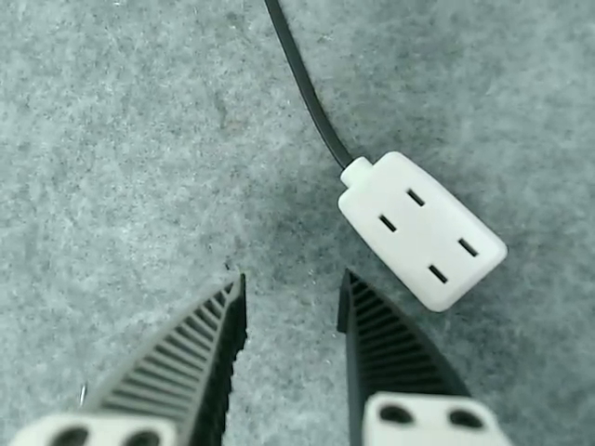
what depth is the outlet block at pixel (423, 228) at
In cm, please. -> 13.0 cm
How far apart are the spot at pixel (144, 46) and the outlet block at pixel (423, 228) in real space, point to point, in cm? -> 14.0 cm
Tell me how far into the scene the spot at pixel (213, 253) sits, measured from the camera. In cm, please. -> 16.8 cm
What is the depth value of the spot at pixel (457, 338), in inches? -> 5.7 in
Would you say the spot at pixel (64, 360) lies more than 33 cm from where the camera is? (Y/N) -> N
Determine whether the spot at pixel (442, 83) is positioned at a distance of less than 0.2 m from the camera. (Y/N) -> Y
